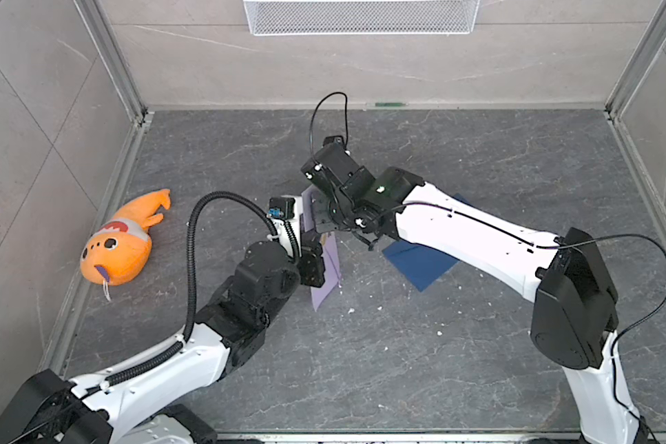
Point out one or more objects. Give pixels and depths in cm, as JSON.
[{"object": "orange fish plush toy", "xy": [116, 253], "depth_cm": 88.4}]
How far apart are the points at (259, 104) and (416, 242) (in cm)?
74.5
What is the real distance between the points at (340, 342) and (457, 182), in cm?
42.7
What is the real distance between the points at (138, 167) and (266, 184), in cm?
29.4
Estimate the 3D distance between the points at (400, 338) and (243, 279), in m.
0.369
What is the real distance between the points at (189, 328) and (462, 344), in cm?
49.5
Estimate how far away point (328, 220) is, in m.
0.780
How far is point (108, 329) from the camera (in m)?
0.891
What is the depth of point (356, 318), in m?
0.901
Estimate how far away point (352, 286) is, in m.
0.939
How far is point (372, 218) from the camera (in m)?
0.612
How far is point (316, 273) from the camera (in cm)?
75.2
